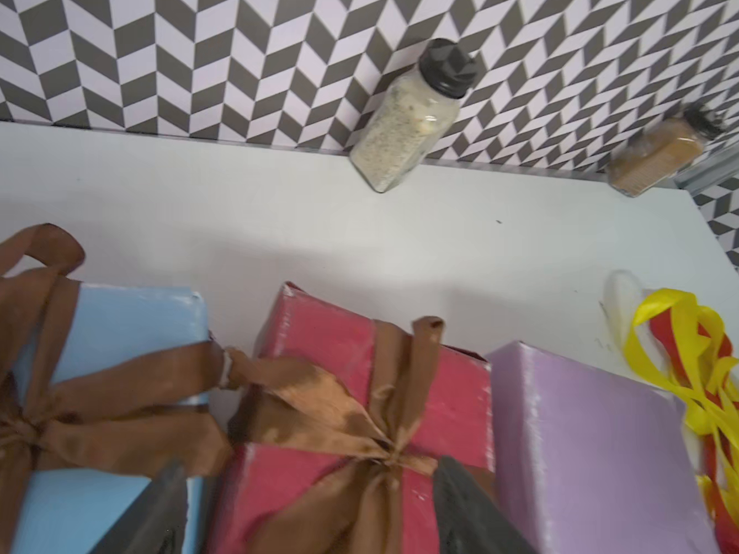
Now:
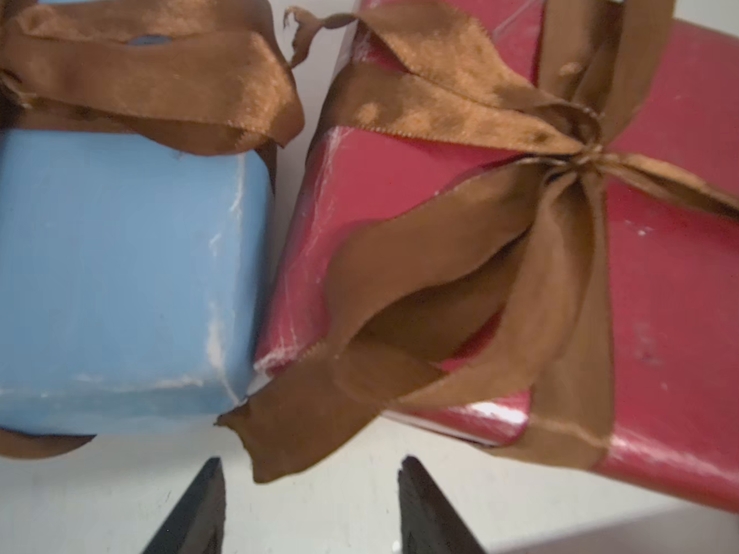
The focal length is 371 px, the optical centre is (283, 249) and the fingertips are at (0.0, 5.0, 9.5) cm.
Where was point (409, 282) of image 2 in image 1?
out of view
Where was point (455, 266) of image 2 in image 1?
[315, 546]
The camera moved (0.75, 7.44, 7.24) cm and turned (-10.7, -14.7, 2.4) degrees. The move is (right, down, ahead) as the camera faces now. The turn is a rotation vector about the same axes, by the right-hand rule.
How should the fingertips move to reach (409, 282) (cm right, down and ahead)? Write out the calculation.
In image 1: out of view, so can't triangulate
Depth ≈ 8.6 cm
Right of the camera = (x − centre x) × depth / focal length = (409 − 283) × 8.6 / 371 = 2.9 cm
Down from the camera = (y − centre y) × depth / focal length = (282 − 249) × 8.6 / 371 = 0.8 cm
Offset = (right, down, depth) − fingertips = (2.9, 0.8, 8.6) − (0.0, 5.0, 9.5) = (2.9, -4.2, -0.9) cm
Is that point where the fingertips would close? no
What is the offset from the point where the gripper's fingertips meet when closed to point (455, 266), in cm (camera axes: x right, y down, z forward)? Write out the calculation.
In image 1: (315, 546)
Lens distortion: small, but non-square pixels can throw off triangulation
Depth ≈ 8.7 cm
Right of the camera = (x − centre x) × depth / focal length = (455 − 283) × 8.7 / 371 = 4.0 cm
Down from the camera = (y − centre y) × depth / focal length = (266 − 249) × 8.7 / 371 = 0.4 cm
Offset = (right, down, depth) − fingertips = (4.0, 0.4, 8.7) − (0.0, 5.0, 9.5) = (4.0, -4.6, -0.8) cm
Is that point where the fingertips would close? no
